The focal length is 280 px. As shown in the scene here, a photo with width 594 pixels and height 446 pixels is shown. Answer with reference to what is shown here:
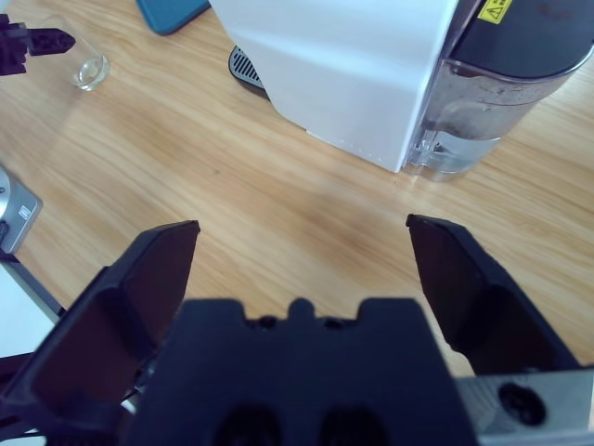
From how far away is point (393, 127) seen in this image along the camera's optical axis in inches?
9.24

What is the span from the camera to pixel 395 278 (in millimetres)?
298

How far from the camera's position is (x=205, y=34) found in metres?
0.409

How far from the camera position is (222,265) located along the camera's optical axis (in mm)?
343

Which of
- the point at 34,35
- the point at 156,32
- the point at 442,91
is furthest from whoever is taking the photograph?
the point at 156,32

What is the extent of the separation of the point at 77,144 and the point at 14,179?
0.434 feet

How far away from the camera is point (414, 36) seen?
0.151 meters

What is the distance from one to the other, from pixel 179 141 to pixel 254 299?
9.71 inches

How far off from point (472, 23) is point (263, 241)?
267 mm

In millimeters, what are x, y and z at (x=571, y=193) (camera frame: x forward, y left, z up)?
(276, -273, 43)

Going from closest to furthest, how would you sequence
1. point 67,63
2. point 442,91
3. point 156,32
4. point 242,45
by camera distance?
point 442,91, point 242,45, point 156,32, point 67,63

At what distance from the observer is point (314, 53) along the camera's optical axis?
0.207 m

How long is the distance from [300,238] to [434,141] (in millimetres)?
171

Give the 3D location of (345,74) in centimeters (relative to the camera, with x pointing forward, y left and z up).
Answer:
(20.8, -3.2, 12.1)

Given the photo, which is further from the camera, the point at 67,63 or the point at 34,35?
the point at 67,63

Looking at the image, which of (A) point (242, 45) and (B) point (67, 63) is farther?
(B) point (67, 63)

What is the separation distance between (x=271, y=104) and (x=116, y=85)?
0.886 ft

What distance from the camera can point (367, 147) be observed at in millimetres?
293

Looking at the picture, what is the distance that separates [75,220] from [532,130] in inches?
23.72

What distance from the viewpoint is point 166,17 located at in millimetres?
428

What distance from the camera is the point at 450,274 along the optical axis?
0.295 ft

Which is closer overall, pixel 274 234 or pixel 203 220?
pixel 274 234

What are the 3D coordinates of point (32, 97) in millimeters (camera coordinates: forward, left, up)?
(474, 486, 248)
